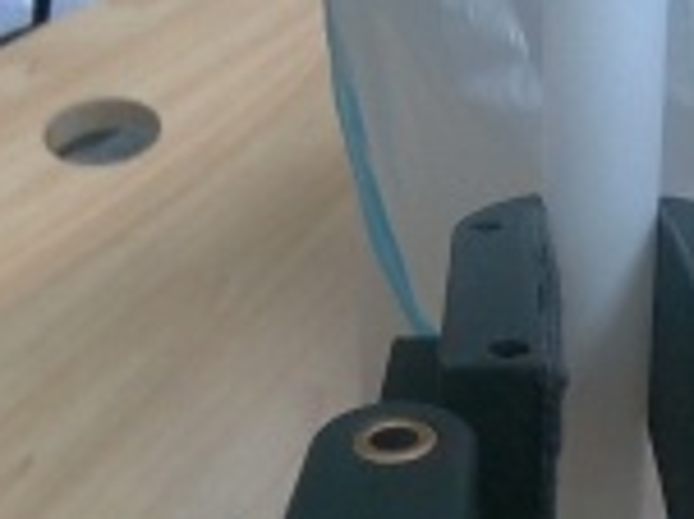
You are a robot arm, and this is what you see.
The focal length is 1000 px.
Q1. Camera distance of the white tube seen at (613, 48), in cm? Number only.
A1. 9.5

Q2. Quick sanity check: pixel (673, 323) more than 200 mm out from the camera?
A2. No.

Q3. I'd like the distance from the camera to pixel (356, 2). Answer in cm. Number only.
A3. 17.6

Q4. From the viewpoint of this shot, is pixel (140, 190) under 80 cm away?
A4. Yes.

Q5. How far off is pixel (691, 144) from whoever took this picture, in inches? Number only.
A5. 5.0

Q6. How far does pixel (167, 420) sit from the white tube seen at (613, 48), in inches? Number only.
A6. 11.0

